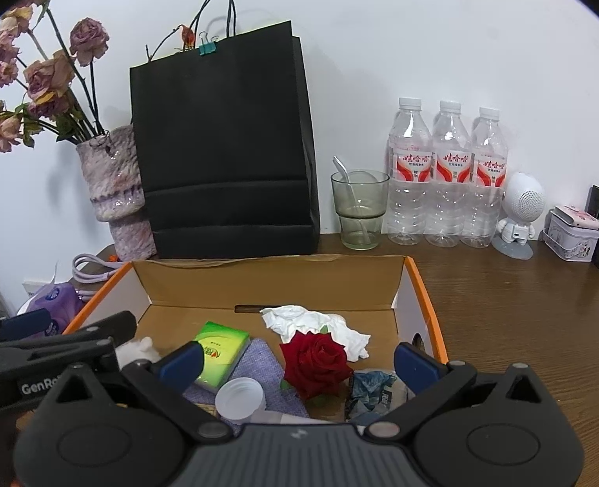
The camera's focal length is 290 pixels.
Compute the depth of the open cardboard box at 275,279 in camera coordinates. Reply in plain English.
Depth: 31.2 centimeters.
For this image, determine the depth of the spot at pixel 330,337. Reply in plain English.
23.5 centimeters or so.
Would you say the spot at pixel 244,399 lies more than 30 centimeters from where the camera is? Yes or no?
No
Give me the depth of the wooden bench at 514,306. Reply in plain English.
That's 29.4 centimeters.
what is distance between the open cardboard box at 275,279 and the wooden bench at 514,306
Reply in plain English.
My estimate is 30.4 centimeters.
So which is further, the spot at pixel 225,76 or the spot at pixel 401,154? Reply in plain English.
The more distant is the spot at pixel 401,154.
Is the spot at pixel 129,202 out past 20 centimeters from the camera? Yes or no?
Yes
